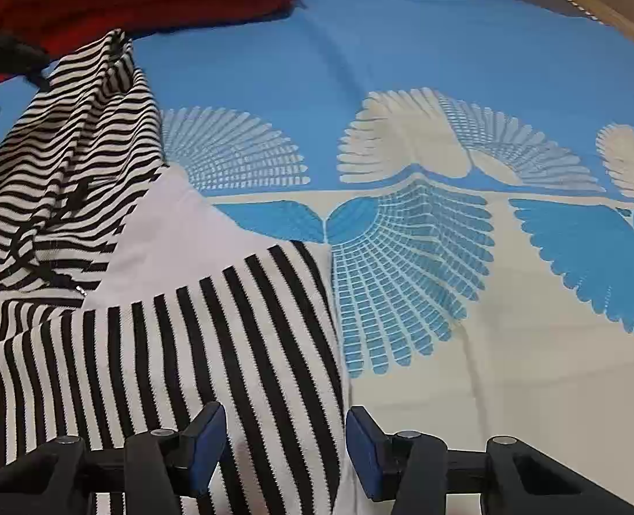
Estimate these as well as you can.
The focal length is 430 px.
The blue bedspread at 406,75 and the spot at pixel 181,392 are 43.3 cm apart.
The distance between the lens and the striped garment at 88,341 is 22.5 cm.
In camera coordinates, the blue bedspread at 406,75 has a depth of 48.0 cm.
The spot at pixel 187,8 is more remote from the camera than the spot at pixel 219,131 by 19.0 cm.
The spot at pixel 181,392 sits 21.2 cm from the camera.
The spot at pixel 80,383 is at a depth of 21.2 cm.
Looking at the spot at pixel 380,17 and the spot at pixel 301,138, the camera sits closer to the spot at pixel 301,138.
